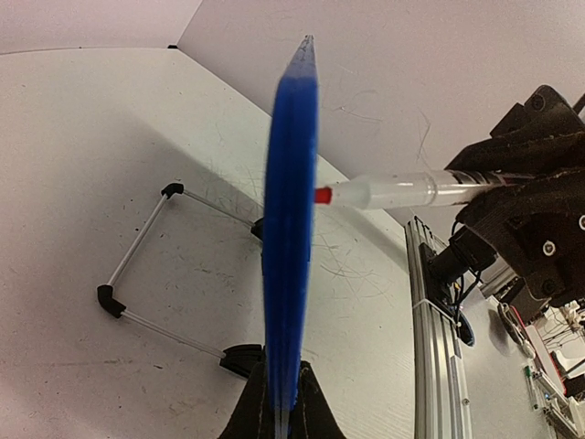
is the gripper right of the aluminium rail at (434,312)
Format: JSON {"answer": false}
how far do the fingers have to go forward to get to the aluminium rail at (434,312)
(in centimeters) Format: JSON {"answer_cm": 27.9}
